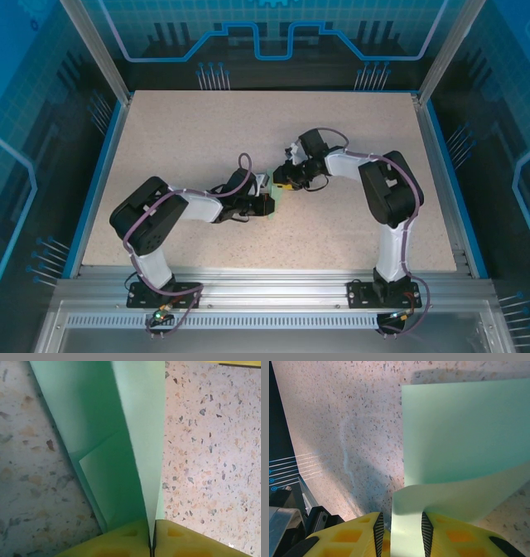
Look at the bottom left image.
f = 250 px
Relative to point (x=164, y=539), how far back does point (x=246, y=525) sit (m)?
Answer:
0.060 metres
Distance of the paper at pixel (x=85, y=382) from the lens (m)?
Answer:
0.086 metres
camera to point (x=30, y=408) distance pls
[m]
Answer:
0.076 metres
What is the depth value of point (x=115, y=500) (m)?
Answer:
0.092 metres
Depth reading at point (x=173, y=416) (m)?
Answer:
0.106 metres
